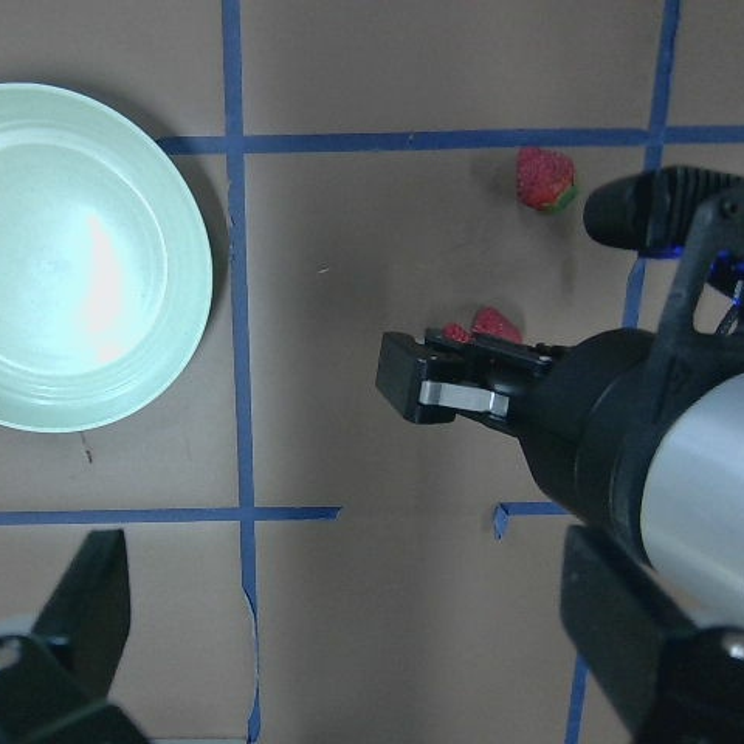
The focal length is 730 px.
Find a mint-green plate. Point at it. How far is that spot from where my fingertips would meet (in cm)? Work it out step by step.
Where the fingertips would meet: pixel (343, 545), depth ~ 15.9 cm
Mint-green plate: pixel (36, 251), depth ~ 42.4 cm
Ahead = object depth - fingertip depth = 42.4 - 15.9 = 26.5 cm
Right of the fingertips ~ -16.0 cm
Down from the fingertips ~ -10.7 cm
Straight-line distance = sqrt(ahead**2 + right**2 + down**2) = sqrt(26.5**2 + (-16.0)**2 + (-10.7)**2) = 32.8 cm
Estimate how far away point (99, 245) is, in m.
0.423
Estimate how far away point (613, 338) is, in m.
0.240
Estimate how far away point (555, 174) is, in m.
0.386
